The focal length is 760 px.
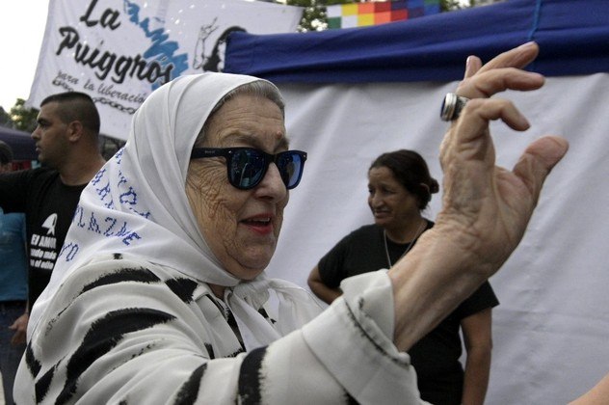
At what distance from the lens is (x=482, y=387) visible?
3.04m

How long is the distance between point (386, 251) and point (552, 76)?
101 centimetres

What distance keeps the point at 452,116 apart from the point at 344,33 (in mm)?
2606

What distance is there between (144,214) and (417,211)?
197 centimetres

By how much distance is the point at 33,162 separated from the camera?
39.9 feet

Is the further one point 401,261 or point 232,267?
point 232,267

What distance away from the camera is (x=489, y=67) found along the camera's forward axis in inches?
50.9

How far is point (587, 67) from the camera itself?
305 cm

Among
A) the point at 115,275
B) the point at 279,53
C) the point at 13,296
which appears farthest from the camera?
the point at 13,296

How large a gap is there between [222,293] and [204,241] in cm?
13

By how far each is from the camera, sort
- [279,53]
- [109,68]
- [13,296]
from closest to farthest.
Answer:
[279,53] < [13,296] < [109,68]

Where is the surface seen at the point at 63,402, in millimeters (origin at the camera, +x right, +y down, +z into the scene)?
(-398, 330, 1263)

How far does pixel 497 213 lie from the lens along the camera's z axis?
43.5 inches

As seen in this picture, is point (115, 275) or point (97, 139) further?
point (97, 139)

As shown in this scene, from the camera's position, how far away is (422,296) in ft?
3.46

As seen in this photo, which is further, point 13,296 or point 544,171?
point 13,296

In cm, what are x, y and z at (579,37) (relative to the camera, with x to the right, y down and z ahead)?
(106, -64, 296)

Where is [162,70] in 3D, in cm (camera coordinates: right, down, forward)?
(-101, -94, 545)

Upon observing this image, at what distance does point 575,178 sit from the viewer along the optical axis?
3.10 m

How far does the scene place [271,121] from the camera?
1.76m

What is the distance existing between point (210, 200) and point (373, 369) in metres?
0.77

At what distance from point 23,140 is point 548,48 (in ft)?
31.9

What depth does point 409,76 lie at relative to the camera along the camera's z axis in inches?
140
